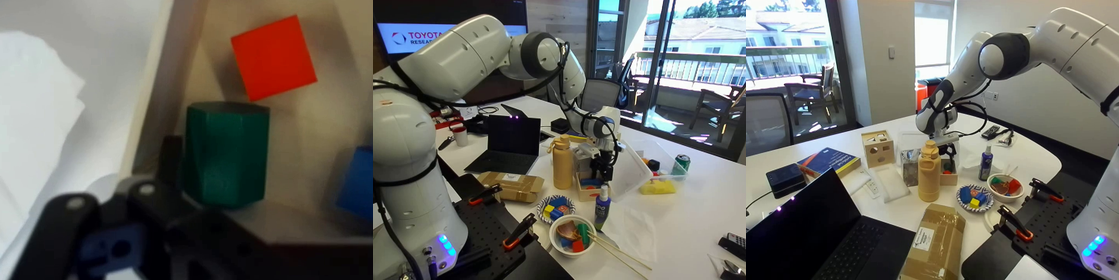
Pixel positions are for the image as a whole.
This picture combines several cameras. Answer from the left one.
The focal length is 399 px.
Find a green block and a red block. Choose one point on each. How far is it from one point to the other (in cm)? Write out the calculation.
Green block: pixel (225, 154), depth ≈ 17.1 cm
Red block: pixel (274, 57), depth ≈ 17.5 cm
Offset in the image plane ≈ 4.7 cm
Depth offset = 17.5 - 17.1 = 0.4 cm
Total distance = √(offset in the image plane² + depth offset²) = √(4.7² + 0.4²) = 4.7 cm
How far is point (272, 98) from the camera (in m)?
0.208
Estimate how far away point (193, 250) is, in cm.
8.9
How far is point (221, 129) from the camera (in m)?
0.169
